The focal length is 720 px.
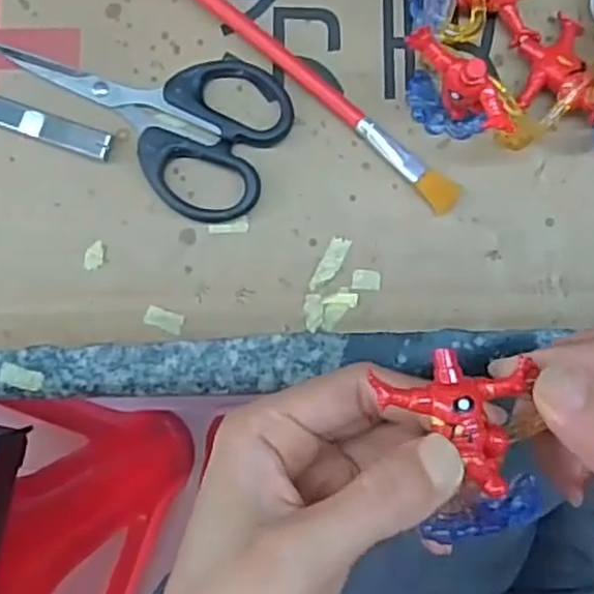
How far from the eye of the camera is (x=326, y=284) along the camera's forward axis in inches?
11.51

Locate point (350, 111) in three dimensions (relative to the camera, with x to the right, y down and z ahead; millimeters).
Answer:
(22, -76, 287)

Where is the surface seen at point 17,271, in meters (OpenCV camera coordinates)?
(-0.113, -0.012, 0.295)

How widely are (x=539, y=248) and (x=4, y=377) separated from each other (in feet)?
0.731

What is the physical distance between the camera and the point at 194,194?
0.295m

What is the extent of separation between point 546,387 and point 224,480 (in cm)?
10.1

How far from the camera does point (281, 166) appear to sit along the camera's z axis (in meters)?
0.294

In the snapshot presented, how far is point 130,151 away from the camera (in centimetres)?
29.3

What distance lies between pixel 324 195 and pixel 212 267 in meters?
0.054

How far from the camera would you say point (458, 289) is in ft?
0.955

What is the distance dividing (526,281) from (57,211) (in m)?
0.193

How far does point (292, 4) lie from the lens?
29.8 cm

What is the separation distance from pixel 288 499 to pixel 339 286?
9.6 cm

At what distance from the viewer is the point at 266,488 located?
0.227 metres

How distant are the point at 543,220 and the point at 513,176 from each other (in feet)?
0.071

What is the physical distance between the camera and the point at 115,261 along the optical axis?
294 millimetres

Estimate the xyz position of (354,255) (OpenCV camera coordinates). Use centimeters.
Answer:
(2.3, -1.8, 29.2)

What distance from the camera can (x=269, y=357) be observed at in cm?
29.8
